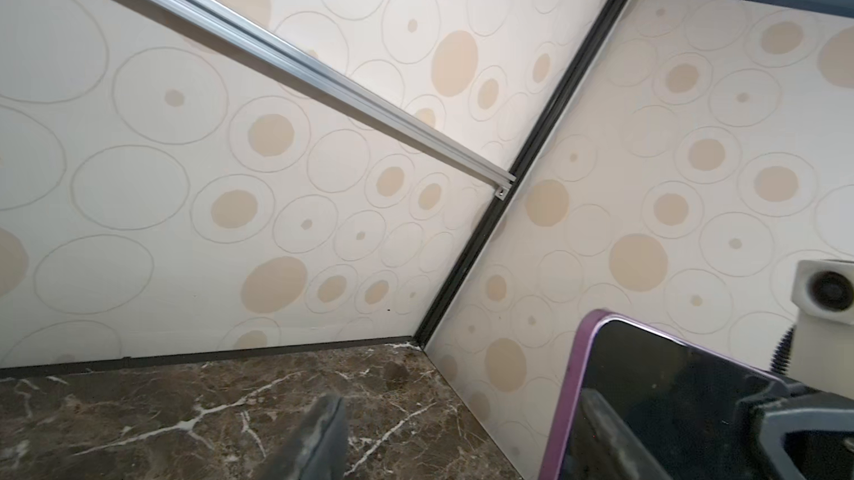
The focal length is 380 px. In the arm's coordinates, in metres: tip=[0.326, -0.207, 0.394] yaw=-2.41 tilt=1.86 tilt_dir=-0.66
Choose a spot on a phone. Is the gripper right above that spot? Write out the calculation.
Phone: pixel (670, 399)
Where the gripper would land: below the image
Offset right in the image: about 0.089 m
Offset up in the image: about 0.051 m
Image right, in the arm's axes = (cos(yaw), sin(yaw)) = (cos(-2.41), sin(-2.41)) = (-0.744, -0.668)
Image up, in the arm's axes = (-sin(yaw), cos(yaw)) = (0.668, -0.744)
Move = offset right * image right + offset up * image up = 0.089 * (-0.744, -0.668) + 0.051 * (0.668, -0.744) = (-0.032, -0.097) m
New position = tip + move = (0.326, -0.207) + (-0.032, -0.097) = (0.294, -0.304) m
Distance to move = sqrt((-0.032)^2 + (-0.097)^2) = 0.102 m
Lined up (within 0.02 m)? 0.102 >= 0.02, so no
